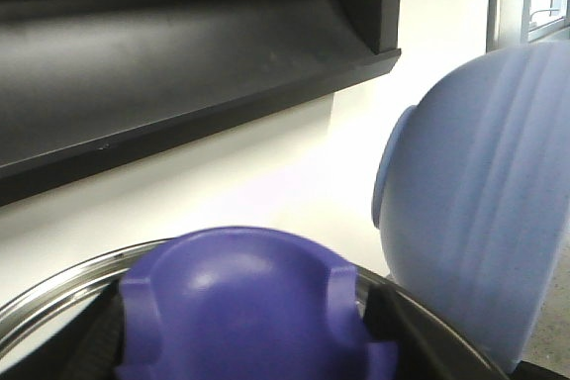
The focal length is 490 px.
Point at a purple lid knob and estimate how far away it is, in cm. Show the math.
Location: (247, 337)
Edge pixels: (126, 331), (366, 331)
Span in the image = 366 - 126 = 240 px
Actual span ≈ 4.9 cm
Distance = focal length · actual span / span in the image = 490 · 4.9 / 240 = 10.0 cm
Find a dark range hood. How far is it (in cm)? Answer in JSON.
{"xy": [80, 67], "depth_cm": 28.8}
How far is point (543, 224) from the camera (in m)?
0.172
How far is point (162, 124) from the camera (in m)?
0.302
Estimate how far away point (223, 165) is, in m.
0.434
